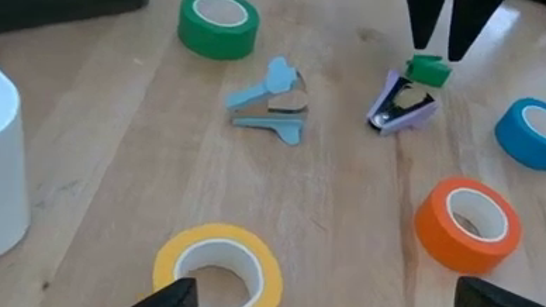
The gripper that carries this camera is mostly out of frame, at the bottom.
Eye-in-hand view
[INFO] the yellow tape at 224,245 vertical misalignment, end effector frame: down: 1.5 inches
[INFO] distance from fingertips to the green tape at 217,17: 11.9 inches
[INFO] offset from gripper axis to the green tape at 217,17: left: 2.4 inches, then up: 3.1 inches
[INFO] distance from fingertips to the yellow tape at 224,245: 5.0 inches
